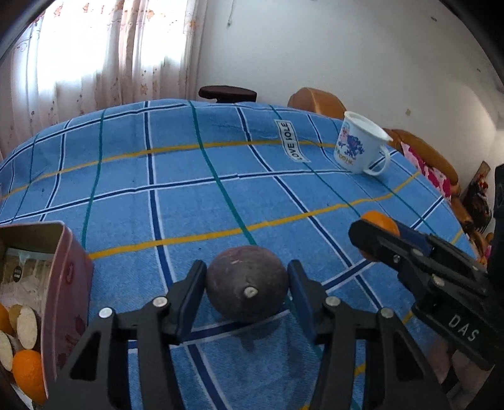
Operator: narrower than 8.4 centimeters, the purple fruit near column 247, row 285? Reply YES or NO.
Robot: YES
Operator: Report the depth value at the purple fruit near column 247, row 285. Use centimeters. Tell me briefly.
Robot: The camera is separated from the purple fruit near column 247, row 285 by 9.1 centimeters.
